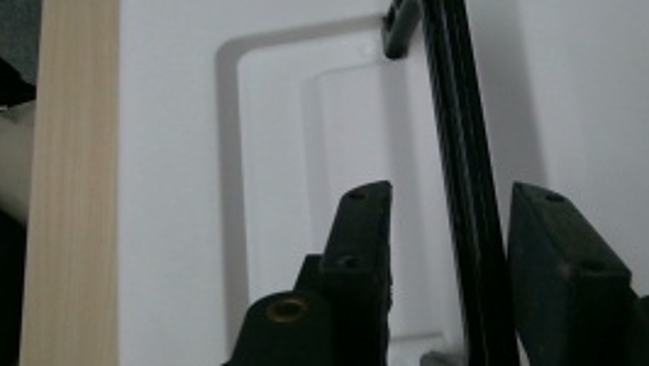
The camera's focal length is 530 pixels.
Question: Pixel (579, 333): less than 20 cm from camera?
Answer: yep

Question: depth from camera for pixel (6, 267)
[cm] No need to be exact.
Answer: Estimated at 42 cm.

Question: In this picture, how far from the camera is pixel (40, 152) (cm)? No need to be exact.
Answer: The depth is 35 cm.

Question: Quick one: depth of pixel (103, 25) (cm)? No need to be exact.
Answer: Around 36 cm.

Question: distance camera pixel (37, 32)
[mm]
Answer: Around 1188 mm.

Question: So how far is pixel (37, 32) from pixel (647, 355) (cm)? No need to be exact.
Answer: My estimate is 133 cm.

